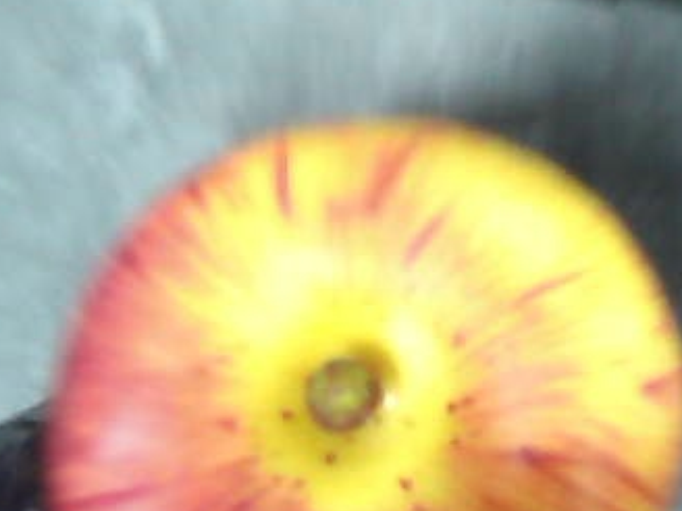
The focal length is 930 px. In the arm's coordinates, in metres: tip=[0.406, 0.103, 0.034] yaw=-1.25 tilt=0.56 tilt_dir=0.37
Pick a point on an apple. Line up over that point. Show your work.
Apple: pixel (369, 408)
Going straight down, the gripper lands at: (415, 416)
Offset right in the image ≈ -0.004 m
Offset up in the image ≈ 0.001 m
Image right, in the arm's axes = (cos(yaw), sin(yaw)) = (cos(-1.25), sin(-1.25)) = (0.315, -0.949)
Image up, in the arm's axes = (-sin(yaw), cos(yaw)) = (0.949, 0.315)
Move = offset right · image right + offset up · image up = -0.004 · (0.315, -0.949) + 0.001 · (0.949, 0.315) = (0.000, 0.004) m
New position = tip + move = (0.406, 0.103) + (0.000, 0.004) = (0.406, 0.107) m
Length of the move = √(0.000² + 0.004²) = 0.004 m
Lined up to begin with (within 0.02 m)? 0.004 < 0.02, so yes
